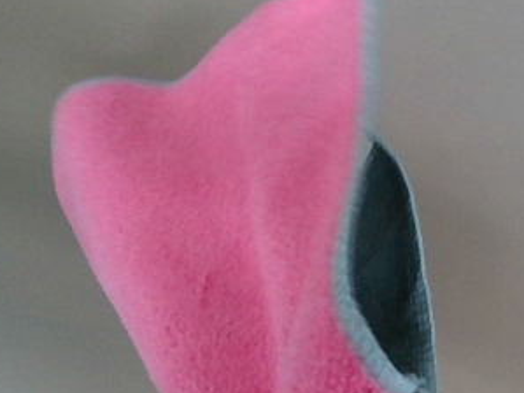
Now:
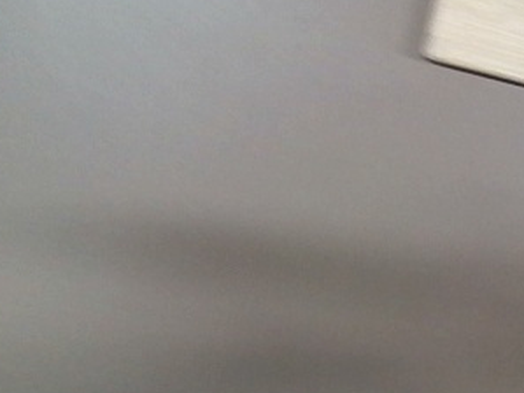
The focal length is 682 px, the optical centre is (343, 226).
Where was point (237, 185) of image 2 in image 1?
[402, 105]
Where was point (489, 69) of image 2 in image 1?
out of view
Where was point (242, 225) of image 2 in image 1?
[390, 143]
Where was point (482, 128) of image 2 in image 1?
out of view
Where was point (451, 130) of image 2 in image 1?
out of view
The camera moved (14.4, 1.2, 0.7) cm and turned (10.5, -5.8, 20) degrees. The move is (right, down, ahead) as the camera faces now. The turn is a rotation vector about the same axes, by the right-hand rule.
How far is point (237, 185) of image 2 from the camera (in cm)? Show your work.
In image 1: (402, 105)
Lens distortion: small
Corrected for the turn = (402, 105) rotated by (-10.5, 5.8, -20) degrees = (446, 204)
Shift in x = 446 − 237 = 209 px
Pixels from centre = 446 − 343 = 103 px
Depth = (focal length × move right − pixels from centre × move ahead) ÷ shift = (682 × 14.4 − 103 × 0.7) ÷ 209 = (9820.8 − 72.1) ÷ 209 = 9748.7 ÷ 209 = 46.6 cm
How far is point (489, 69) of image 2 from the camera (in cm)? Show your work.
In image 1: out of view, so can't triangulate
Depth by eye ≈ 47.5 cm
